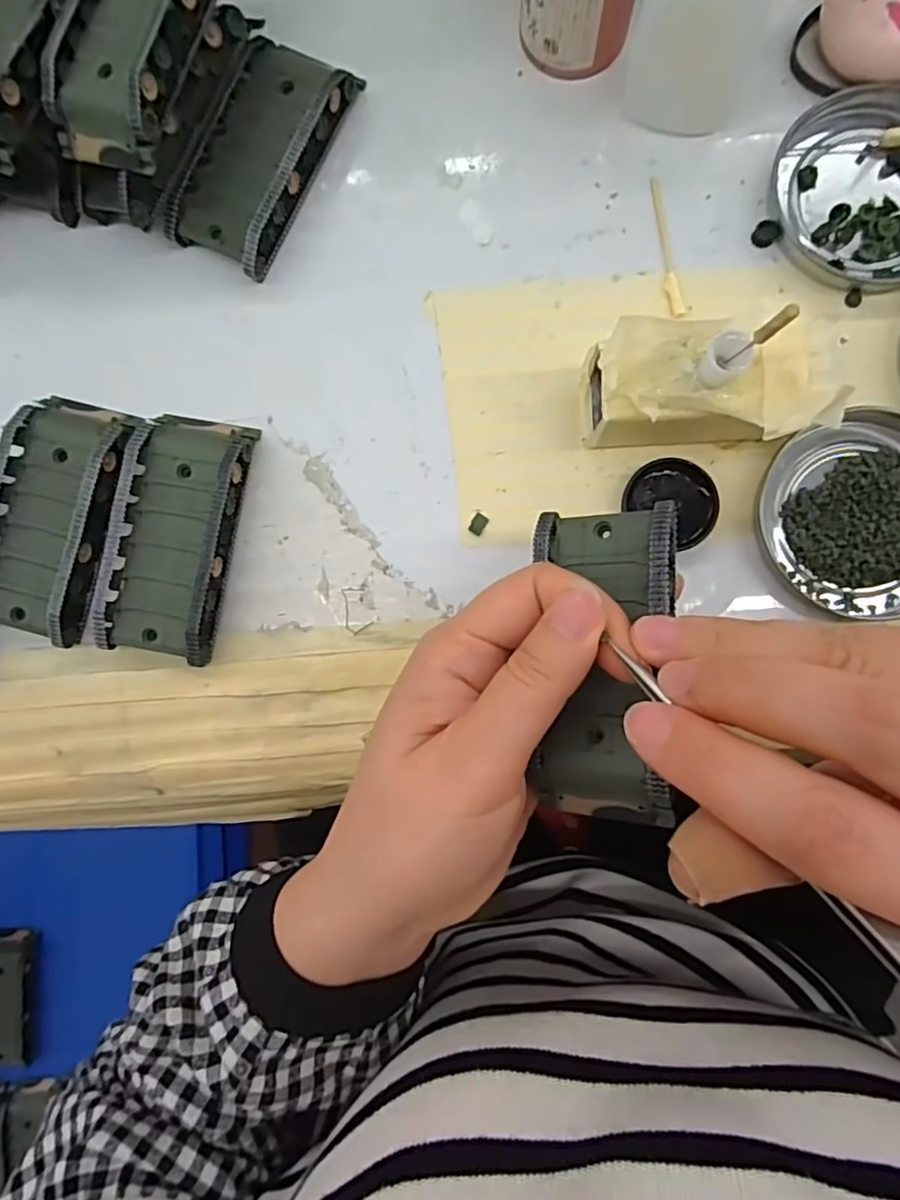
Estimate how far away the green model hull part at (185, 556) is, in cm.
24.4
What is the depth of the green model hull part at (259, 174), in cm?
25.3
